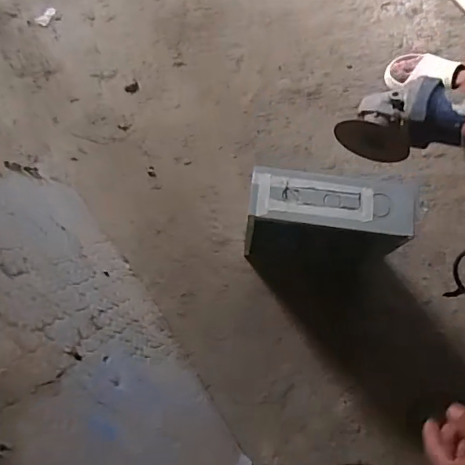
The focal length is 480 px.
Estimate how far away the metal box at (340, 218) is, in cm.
85.0
